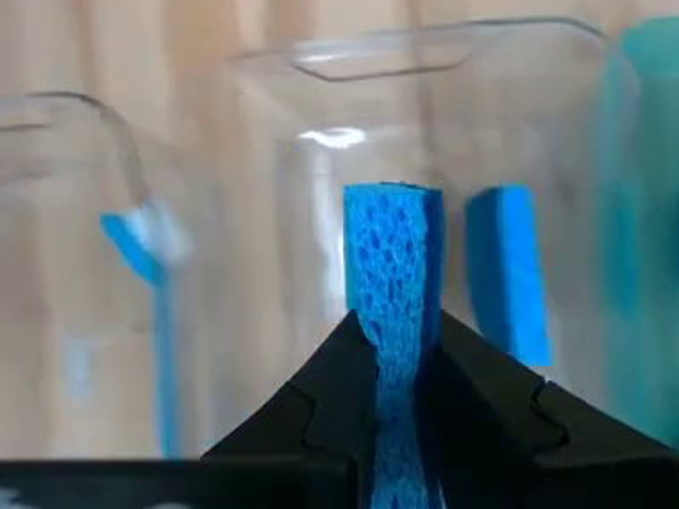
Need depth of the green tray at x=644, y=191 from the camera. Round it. 29 cm
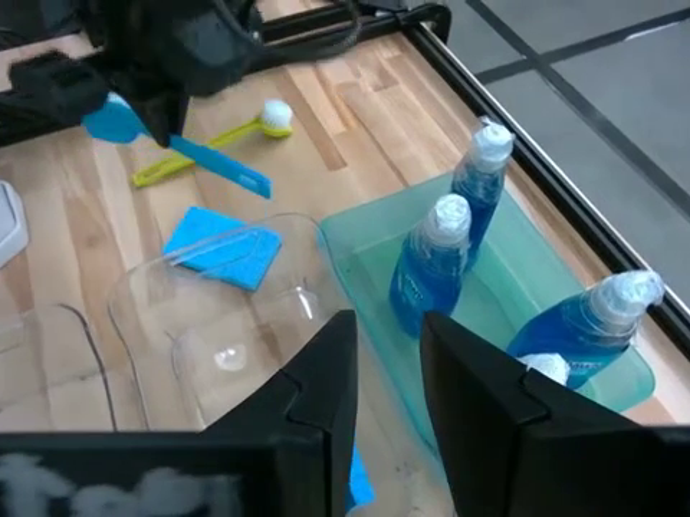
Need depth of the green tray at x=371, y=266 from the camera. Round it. 48 cm
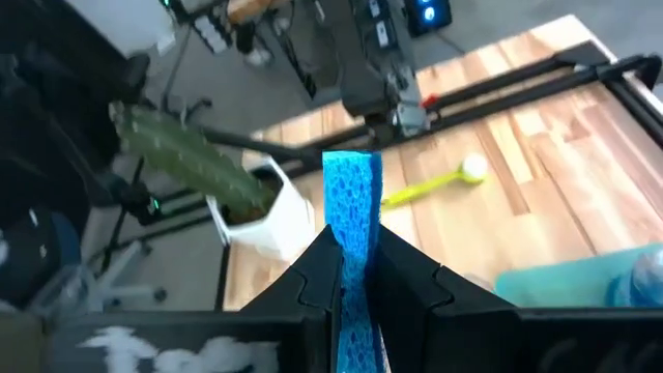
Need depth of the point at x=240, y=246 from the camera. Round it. 69 cm
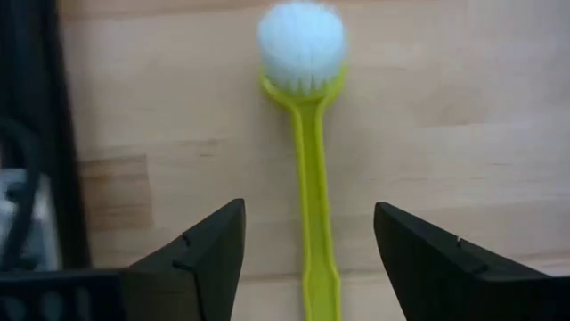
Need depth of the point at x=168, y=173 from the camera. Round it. 15 cm
